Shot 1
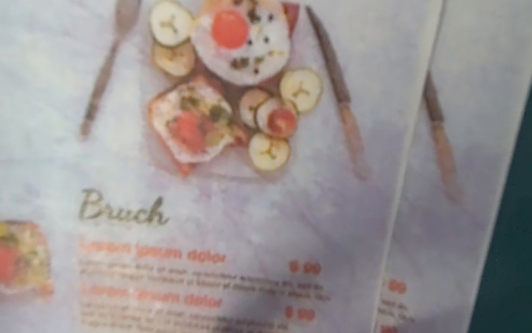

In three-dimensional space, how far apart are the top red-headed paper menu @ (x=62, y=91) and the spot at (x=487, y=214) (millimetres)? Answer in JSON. {"value_mm": 79}
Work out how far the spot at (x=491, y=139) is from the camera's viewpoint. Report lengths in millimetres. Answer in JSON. {"value_mm": 76}
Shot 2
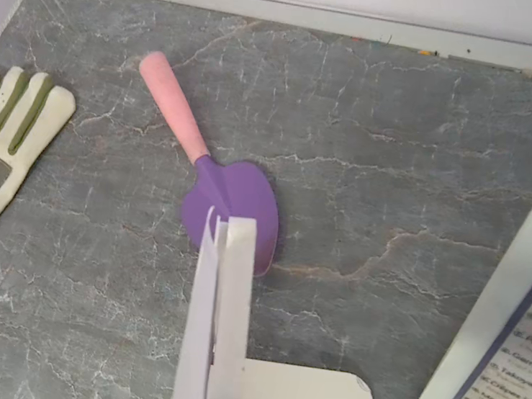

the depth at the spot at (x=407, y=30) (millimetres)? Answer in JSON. {"value_mm": 434}
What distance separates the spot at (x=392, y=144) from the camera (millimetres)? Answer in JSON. {"value_mm": 390}
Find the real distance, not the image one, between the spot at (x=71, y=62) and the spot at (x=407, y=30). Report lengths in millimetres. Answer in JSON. {"value_mm": 310}
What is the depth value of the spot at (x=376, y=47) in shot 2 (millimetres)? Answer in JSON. {"value_mm": 431}
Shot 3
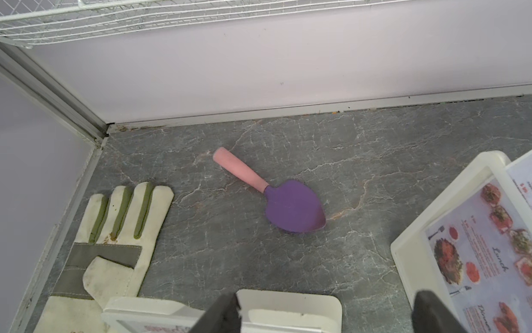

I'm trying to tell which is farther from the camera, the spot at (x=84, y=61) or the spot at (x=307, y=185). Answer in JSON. {"value": "spot at (x=84, y=61)"}
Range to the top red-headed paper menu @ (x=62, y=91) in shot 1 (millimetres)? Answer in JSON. {"value_mm": 78}
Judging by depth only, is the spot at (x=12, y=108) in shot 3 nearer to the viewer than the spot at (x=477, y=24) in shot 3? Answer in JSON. {"value": false}
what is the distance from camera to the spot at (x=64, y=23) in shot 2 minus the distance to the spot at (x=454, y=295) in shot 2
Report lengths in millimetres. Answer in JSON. {"value_mm": 185}
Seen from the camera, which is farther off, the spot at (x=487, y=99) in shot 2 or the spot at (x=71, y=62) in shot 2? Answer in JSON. {"value": "spot at (x=71, y=62) in shot 2"}
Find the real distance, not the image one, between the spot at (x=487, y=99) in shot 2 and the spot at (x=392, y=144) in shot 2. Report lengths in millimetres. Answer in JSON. {"value_mm": 65}
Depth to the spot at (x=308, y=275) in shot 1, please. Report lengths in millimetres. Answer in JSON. {"value_mm": 87}
